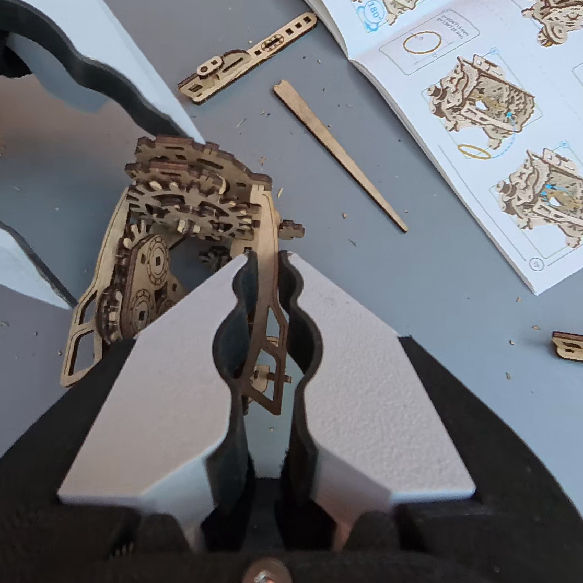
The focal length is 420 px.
Find the depth of the spot at (470, 64). Measure in centimeters.
21.6 centimetres
Say which is nearer to the lens: the spot at (323, 193) or the model at (185, 205).
the model at (185, 205)
What's the spatial distance between the spot at (323, 193) and the model at (185, 205) (centimeters)?
9.2 centimetres
What depth would a depth sensor at the camera report for the spot at (227, 393) (centimeters)?
8.1 centimetres
